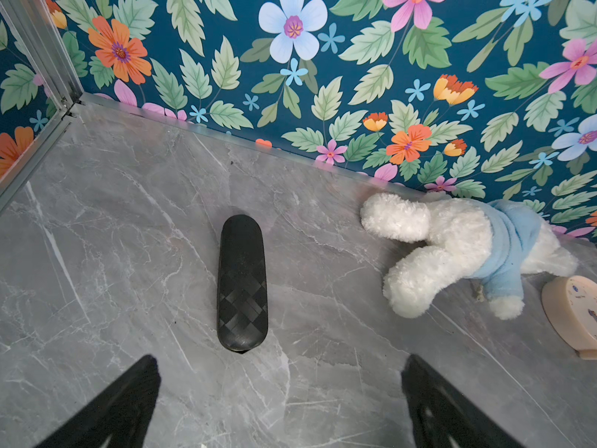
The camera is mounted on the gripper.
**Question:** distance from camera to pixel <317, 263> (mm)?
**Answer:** Roughly 386 mm from the viewpoint.

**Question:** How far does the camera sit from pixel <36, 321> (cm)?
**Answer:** It's 25.3 cm away.

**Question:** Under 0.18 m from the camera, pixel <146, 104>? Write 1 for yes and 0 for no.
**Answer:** 0

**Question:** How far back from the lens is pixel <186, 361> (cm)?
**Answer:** That's 27.8 cm.

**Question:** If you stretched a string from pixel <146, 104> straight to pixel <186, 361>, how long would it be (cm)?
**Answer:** Estimated: 39.2 cm.

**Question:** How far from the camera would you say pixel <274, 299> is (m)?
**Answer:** Depth: 0.341 m.

